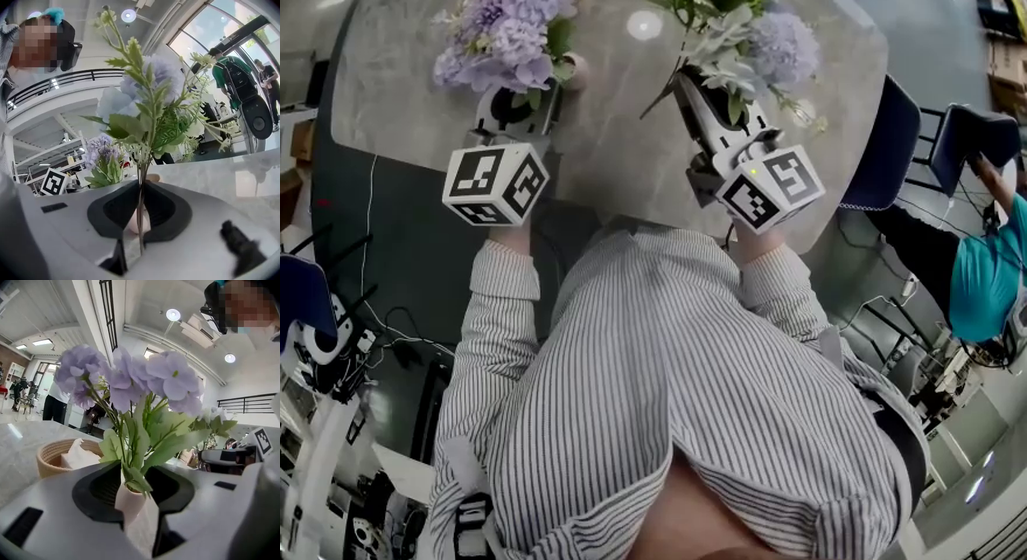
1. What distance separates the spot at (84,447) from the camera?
0.24 m
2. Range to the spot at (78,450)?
0.19 m
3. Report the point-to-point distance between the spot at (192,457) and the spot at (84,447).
4.20 m
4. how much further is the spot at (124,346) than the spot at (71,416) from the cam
0.70 m
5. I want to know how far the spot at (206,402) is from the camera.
4.01 m
